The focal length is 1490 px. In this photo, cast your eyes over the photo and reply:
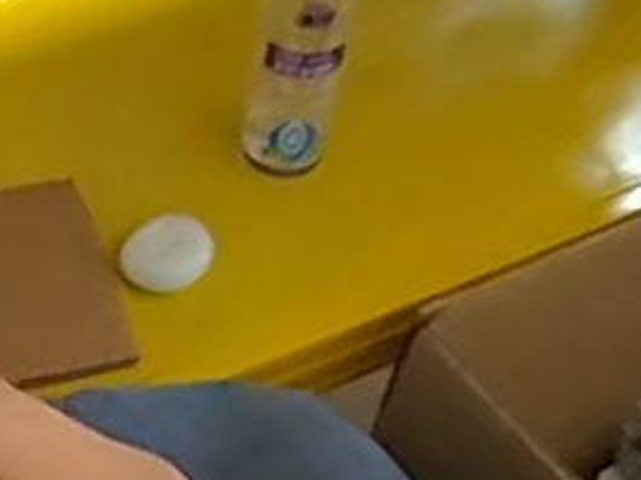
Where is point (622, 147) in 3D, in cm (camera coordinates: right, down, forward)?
(22.2, -6.7, 117.1)

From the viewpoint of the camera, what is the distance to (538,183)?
114.5 cm

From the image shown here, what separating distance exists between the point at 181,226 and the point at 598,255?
306 mm

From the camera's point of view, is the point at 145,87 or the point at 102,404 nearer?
the point at 102,404

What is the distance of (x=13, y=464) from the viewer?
0.271 metres

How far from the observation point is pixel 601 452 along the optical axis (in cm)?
112.6

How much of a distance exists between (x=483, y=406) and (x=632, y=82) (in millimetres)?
444

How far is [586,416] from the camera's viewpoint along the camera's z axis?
1.110 meters

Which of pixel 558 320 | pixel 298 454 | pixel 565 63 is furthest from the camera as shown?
pixel 565 63

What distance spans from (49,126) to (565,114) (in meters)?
0.392

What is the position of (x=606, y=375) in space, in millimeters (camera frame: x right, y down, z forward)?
(200, 97, 1098)

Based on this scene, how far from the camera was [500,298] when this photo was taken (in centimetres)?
108.8

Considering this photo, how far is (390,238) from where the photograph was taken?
3.801ft

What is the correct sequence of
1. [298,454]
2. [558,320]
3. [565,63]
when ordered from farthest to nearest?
[565,63] > [558,320] > [298,454]

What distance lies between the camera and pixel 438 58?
3.819 feet

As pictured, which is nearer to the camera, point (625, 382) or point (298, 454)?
point (298, 454)

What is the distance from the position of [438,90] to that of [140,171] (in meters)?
0.233

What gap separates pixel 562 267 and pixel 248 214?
0.242m

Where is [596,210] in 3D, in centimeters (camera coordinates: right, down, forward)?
(19.8, -2.0, 113.6)

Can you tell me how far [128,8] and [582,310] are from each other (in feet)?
1.275

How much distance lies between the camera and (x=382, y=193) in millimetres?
1159

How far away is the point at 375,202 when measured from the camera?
1.158m
